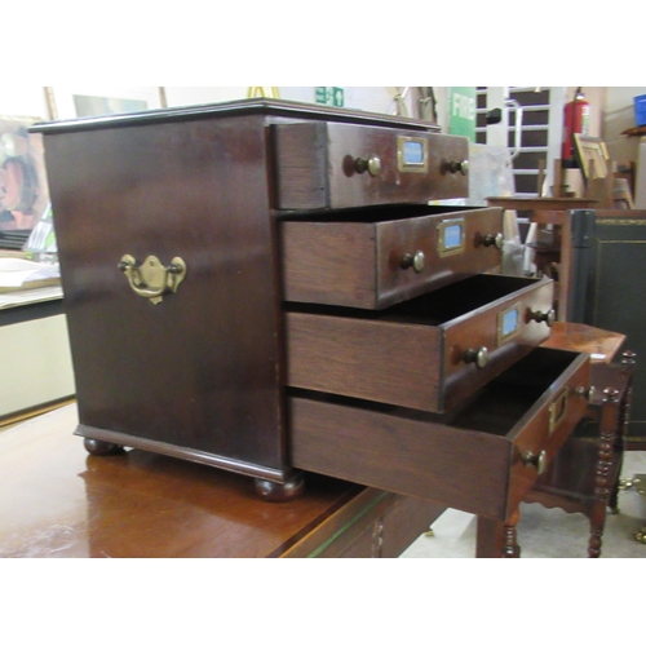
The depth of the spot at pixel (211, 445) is 110.0 centimetres.
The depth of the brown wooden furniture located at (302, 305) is 105.6 centimetres.
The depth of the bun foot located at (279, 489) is 107.2 centimetres.
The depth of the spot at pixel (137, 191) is 108.4 centimetres.
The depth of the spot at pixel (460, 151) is 122.5 centimetres.
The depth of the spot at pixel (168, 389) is 112.0 centimetres.
